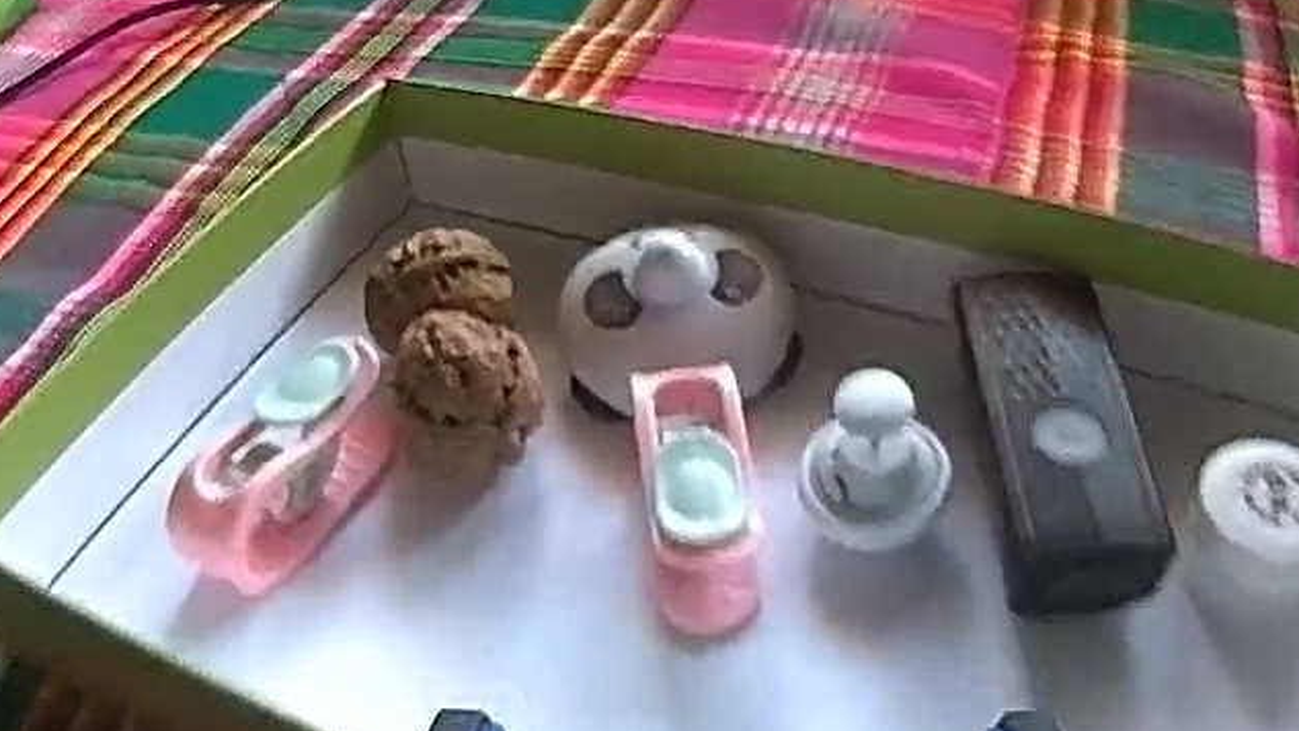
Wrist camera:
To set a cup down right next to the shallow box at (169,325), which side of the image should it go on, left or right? Left.
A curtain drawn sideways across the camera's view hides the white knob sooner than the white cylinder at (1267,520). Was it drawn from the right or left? Left.
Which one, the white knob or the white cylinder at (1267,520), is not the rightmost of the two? The white knob.
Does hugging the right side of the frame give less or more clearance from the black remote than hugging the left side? Less.
